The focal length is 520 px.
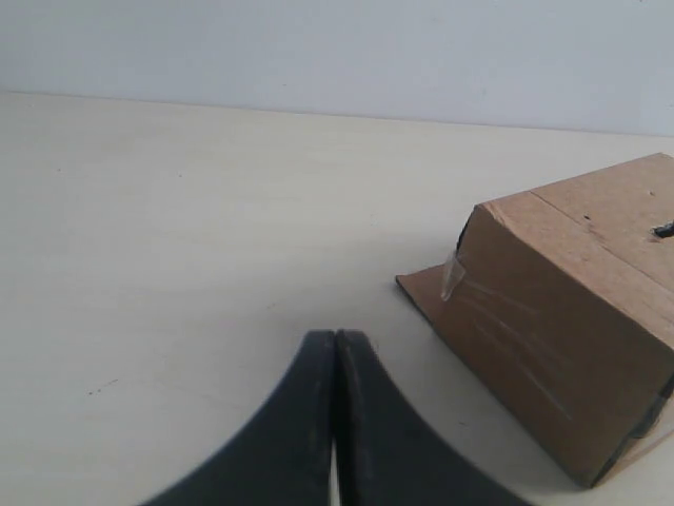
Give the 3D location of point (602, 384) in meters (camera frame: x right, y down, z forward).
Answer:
(0.132, 0.076, 0.258)

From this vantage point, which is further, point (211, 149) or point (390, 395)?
point (211, 149)

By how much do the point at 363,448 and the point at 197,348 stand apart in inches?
11.30

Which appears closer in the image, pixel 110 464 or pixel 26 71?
pixel 110 464

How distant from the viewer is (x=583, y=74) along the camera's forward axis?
0.653m

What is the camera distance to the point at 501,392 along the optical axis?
1.051 ft

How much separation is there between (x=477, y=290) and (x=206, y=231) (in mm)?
235

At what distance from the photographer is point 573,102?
0.676m

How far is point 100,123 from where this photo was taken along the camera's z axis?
59.2 centimetres

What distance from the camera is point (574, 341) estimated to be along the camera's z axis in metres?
0.268

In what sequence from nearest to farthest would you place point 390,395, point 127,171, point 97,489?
point 390,395, point 97,489, point 127,171

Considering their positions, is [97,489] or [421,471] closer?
[421,471]

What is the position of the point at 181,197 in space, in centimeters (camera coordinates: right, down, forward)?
(-14.2, -3.0, 48.3)

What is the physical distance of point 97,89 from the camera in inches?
25.42

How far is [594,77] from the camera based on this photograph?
656mm

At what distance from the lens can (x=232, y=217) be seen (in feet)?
1.522

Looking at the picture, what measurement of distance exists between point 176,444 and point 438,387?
0.159 metres

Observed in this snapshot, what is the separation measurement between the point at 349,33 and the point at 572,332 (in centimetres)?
45.8

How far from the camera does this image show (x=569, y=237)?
0.292 meters

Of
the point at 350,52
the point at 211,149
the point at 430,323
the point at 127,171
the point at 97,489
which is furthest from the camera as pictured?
the point at 350,52

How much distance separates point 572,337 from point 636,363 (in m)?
0.033

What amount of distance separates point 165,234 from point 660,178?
37.5cm

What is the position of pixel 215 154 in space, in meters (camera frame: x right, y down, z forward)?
(-0.128, -0.081, 0.557)
